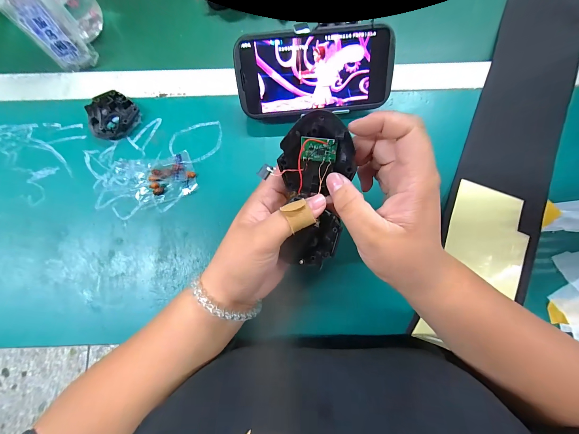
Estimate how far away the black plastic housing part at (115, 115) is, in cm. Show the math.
Opposite edges: (87, 114), (140, 114)
Real span ≈ 6.7 cm
Span in pixels = 140 − 87 = 53 px
Focal length ≈ 250 px
Distance from the camera = focal length × real span ÷ span in pixels = 250 × 6.7 ÷ 53 = 31.6 cm
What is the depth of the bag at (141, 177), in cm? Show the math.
Opposite edges: (98, 198), (197, 185)
Real span ≈ 12.1 cm
Span in pixels = √((197 − 98)² + (198 − 185)²) = 100 px
Distance from the camera = focal length × real span ÷ span in pixels = 250 × 12.1 ÷ 100 = 30.2 cm
